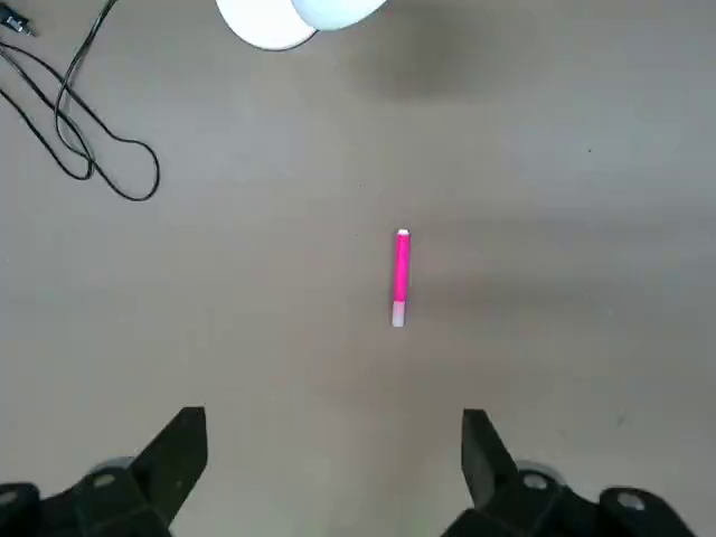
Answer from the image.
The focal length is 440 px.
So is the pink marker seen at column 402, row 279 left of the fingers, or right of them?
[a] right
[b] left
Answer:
a
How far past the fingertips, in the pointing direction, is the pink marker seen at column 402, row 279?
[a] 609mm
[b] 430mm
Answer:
b
